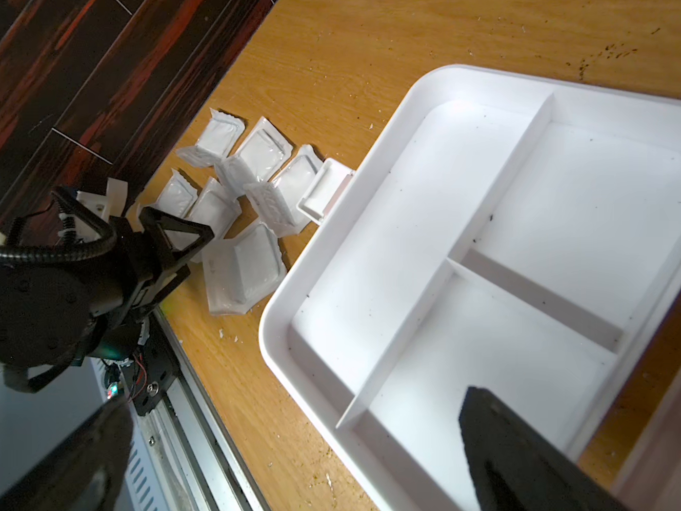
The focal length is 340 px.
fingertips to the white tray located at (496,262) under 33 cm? yes
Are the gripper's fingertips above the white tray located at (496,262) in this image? no
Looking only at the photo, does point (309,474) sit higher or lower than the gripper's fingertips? lower
